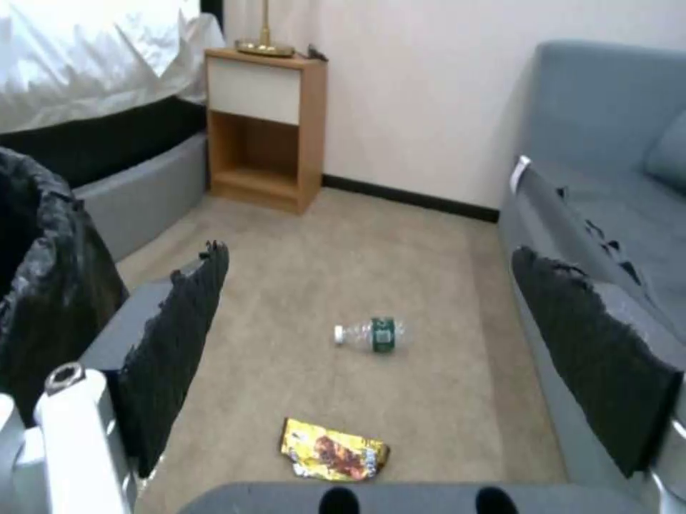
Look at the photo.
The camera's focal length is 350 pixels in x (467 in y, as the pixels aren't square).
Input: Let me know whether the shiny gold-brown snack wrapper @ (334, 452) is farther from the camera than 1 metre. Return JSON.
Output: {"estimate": false}
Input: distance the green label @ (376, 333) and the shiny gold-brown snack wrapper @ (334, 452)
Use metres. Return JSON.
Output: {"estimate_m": 0.269}
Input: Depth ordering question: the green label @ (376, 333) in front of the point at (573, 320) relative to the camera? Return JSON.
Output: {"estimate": false}
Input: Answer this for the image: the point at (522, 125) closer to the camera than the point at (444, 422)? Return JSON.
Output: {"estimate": false}
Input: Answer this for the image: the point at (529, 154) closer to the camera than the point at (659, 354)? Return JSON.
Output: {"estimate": false}
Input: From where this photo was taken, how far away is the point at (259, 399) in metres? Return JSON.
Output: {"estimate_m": 0.734}
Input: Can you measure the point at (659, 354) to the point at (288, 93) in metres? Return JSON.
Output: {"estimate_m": 1.320}
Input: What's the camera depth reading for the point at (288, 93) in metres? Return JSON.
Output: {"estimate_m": 1.275}
